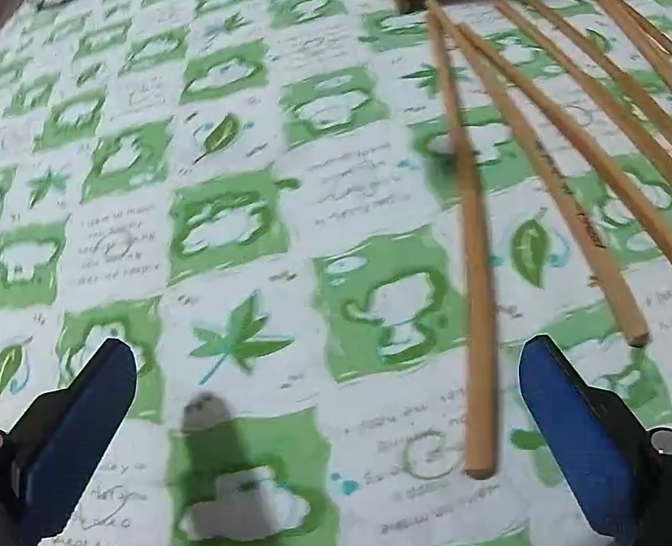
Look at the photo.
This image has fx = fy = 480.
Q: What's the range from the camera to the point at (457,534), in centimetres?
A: around 10.2cm
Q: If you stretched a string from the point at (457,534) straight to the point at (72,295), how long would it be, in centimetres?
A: around 14.8cm
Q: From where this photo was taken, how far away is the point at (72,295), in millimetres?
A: around 158mm
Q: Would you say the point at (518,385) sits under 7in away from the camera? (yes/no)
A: yes
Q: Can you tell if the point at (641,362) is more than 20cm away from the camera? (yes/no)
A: no
